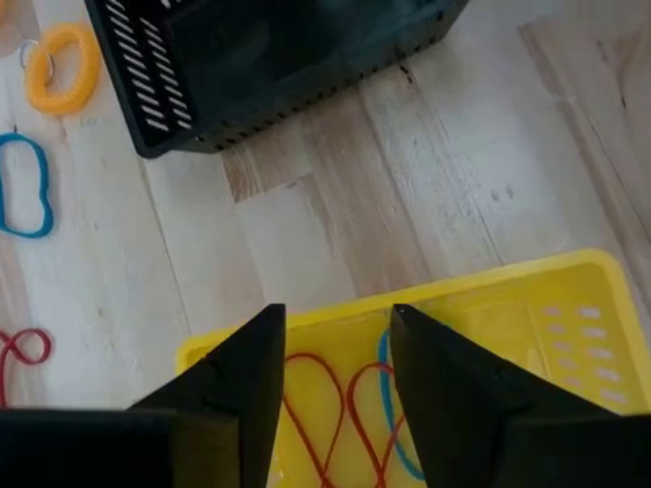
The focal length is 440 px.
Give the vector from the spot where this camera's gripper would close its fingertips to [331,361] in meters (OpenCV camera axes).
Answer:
(-0.001, 0.036, 0.098)

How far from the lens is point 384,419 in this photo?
20.1cm

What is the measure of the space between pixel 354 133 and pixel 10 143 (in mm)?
212

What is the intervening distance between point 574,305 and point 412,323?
0.101 m

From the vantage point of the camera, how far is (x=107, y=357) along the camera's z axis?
0.231 metres

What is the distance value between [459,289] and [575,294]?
1.82 inches

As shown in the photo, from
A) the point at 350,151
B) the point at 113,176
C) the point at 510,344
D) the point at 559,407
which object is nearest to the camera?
the point at 559,407

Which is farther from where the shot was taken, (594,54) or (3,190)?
(3,190)

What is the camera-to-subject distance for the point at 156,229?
0.763 ft

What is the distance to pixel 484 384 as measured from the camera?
66 millimetres

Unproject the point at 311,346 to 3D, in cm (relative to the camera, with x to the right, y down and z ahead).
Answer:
(-0.7, 4.9, 20.9)

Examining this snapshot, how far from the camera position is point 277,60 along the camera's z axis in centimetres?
22.7

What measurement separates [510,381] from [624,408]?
113 millimetres

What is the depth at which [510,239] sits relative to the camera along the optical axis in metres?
0.201

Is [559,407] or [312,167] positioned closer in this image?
[559,407]

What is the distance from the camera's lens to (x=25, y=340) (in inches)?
9.49

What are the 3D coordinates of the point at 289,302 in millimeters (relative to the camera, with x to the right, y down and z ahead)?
(-18, 29, 216)

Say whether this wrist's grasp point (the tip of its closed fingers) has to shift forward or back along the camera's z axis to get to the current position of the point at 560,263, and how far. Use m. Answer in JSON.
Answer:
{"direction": "forward", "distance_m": 0.033}

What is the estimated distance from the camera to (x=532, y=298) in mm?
192

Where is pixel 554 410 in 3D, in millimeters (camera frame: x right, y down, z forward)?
(30, 22, 59)

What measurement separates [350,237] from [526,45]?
0.120m

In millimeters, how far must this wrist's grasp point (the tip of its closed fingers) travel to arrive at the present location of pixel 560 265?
79

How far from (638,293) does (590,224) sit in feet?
0.111

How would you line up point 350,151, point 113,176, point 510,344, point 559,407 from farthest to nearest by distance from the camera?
1. point 113,176
2. point 350,151
3. point 510,344
4. point 559,407

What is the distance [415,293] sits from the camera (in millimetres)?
150

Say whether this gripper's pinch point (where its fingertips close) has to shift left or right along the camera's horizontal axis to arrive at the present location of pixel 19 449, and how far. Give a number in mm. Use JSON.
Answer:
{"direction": "left", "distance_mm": 28}
